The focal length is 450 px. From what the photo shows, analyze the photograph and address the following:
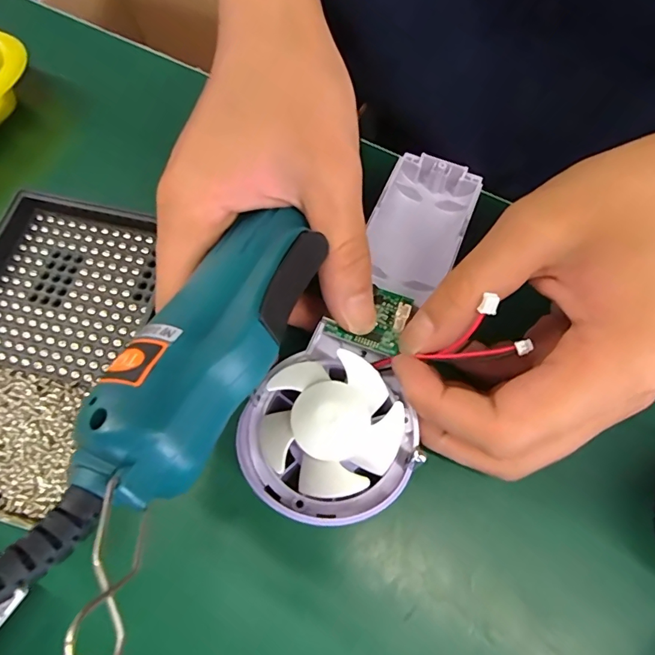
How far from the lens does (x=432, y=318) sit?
0.17 metres

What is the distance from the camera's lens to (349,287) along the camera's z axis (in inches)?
6.66

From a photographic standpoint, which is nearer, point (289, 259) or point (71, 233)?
point (289, 259)

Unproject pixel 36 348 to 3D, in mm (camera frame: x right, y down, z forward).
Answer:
(-129, 9, 198)

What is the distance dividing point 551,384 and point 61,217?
0.759ft

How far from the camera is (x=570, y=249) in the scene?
0.14 m

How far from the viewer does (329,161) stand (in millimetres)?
159

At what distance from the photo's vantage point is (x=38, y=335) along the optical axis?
20.0 cm

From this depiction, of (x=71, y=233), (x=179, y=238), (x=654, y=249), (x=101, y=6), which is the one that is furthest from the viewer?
(x=101, y=6)

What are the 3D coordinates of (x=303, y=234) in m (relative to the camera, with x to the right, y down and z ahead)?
(-0.009, -0.034, 0.162)

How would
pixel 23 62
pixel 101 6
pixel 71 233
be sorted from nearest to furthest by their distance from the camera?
pixel 71 233 < pixel 23 62 < pixel 101 6

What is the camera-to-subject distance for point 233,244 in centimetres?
15.8

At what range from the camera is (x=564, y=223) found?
0.470 feet

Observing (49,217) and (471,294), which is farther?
(49,217)

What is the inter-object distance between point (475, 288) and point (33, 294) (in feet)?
0.64

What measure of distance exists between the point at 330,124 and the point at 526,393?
112 mm

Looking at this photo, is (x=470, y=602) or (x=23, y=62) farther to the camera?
(x=23, y=62)

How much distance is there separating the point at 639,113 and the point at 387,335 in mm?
180

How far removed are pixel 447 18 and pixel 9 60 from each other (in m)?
0.23

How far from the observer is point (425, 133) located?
0.26 meters

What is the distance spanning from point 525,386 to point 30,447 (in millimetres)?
187

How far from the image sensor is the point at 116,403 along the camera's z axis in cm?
11.3

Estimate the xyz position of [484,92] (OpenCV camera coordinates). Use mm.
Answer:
(87, -130, 248)
